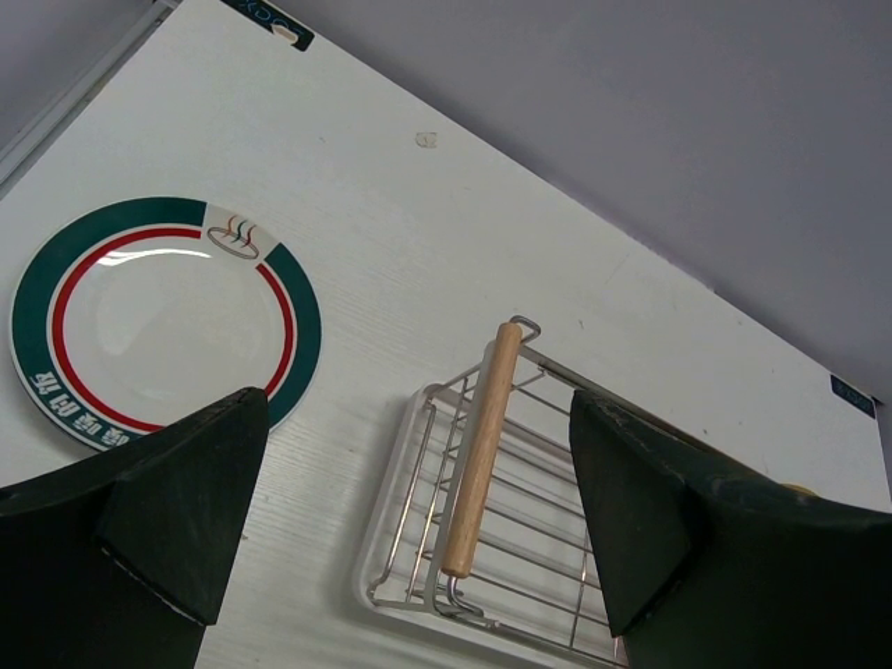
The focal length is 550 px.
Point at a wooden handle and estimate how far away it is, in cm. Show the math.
Location: (499, 377)
Edges: (454, 576), (511, 324)
Span in the image = √((511 - 454)² + (576 - 324)²) = 258 px
Actual span ≈ 14.3 cm
Distance from the camera = focal length × actual span / span in the image = 550 × 14.3 / 258 = 30.5 cm
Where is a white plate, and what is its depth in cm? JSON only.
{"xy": [159, 305], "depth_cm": 39.8}
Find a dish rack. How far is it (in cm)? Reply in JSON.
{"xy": [509, 554], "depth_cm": 46.3}
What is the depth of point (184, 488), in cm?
10.2
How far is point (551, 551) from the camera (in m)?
0.483
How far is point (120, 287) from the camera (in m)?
0.389
